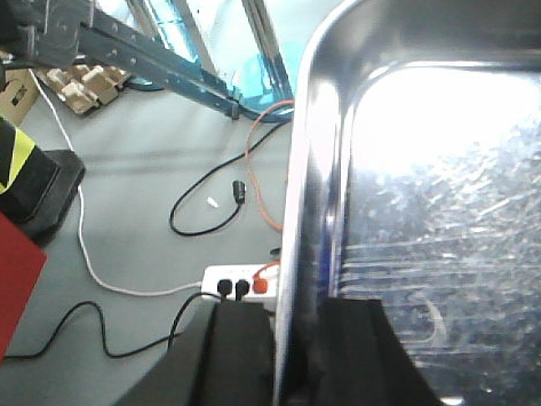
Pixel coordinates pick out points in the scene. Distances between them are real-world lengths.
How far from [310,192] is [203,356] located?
0.270 ft

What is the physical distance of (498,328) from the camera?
0.163 metres

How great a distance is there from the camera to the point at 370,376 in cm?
9.0

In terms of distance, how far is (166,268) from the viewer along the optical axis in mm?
1357

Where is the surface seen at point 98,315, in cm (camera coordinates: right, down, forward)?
(-39.6, 25.8, 133.7)

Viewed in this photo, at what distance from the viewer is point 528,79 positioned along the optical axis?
7.47 inches

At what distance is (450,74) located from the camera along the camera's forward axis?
195 mm

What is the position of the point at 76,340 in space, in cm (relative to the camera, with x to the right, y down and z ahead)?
(-43.7, 30.8, 130.9)

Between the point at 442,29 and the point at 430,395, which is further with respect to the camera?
the point at 442,29

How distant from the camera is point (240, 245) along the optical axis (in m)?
1.387

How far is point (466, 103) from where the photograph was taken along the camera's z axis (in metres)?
0.190

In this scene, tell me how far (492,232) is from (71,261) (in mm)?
1415

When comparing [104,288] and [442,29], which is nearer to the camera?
[442,29]

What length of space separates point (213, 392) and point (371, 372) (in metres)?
0.025

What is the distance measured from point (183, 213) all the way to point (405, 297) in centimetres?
130.0

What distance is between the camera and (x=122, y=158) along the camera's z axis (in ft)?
5.405

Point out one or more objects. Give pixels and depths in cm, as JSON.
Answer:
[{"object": "grey floor", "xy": [135, 186], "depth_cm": 155.7}, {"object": "silver tray", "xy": [501, 208], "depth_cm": 17.5}]

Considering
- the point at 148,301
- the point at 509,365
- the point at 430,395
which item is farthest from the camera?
the point at 148,301
